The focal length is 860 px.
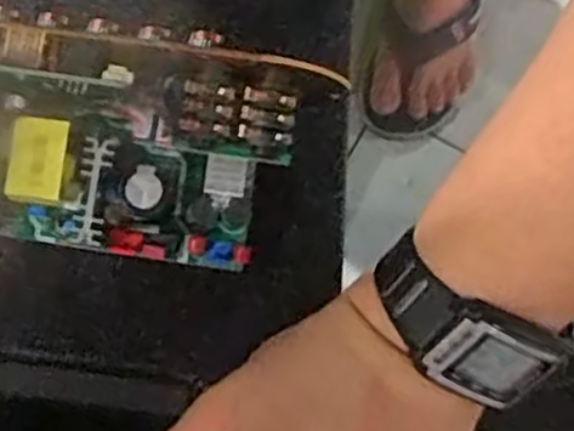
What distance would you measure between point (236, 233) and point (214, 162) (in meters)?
0.03

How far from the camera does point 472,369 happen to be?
0.891 feet

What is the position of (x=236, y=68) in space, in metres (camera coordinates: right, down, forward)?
(-0.017, -0.049, 0.288)

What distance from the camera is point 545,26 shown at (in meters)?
1.06

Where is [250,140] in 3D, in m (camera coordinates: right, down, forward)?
(-0.013, -0.025, 0.287)

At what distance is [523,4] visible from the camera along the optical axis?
107.9cm

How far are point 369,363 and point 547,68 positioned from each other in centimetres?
10.2

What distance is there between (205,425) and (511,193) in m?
0.12

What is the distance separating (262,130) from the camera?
28.9 cm

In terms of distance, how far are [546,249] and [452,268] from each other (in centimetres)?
2.7

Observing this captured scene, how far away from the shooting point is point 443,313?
26.4 centimetres

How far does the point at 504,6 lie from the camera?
3.566 ft

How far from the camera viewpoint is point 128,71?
0.28 meters

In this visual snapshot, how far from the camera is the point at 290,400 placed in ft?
0.88

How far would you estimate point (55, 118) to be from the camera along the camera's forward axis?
0.29 m

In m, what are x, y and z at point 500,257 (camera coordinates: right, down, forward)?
(0.057, 0.011, 0.252)

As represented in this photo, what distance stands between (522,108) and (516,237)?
3.5 centimetres
